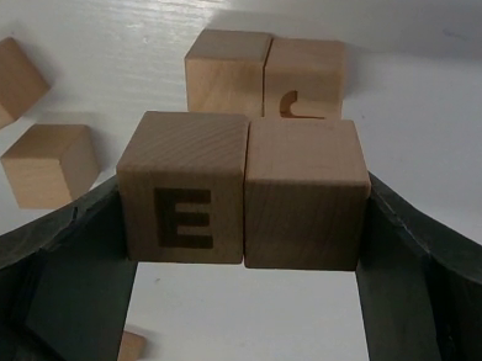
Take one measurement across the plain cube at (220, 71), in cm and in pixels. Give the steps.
Actual size ≈ 2.9 cm
Edge pixels: (185, 68), (263, 75)
Size in pixels = √((263 − 185)² + (75 − 68)²) = 78 px
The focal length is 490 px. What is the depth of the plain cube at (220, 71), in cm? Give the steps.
Distance from the camera = focal length × actual size / size in pixels = 490 × 2.9 / 78 = 18.2 cm
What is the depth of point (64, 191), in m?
0.22
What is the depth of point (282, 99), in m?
0.18
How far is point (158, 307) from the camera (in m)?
0.30
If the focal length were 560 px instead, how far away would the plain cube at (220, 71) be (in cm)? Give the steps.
Distance from the camera = focal length × actual size / size in pixels = 560 × 2.9 / 78 = 20.8 cm
